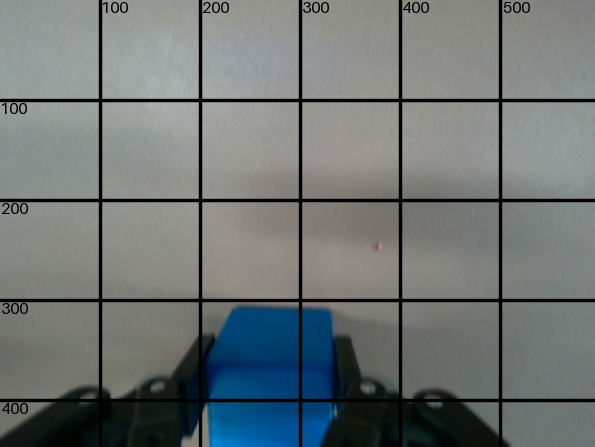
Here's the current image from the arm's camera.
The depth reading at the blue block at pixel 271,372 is 135 millimeters.
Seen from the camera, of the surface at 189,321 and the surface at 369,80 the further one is the surface at 189,321.
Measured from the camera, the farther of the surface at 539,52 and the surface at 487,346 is the surface at 487,346.
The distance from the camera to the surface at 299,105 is 157 millimeters.
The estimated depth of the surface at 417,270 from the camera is 170 millimeters.
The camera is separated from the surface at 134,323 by 187 millimeters.
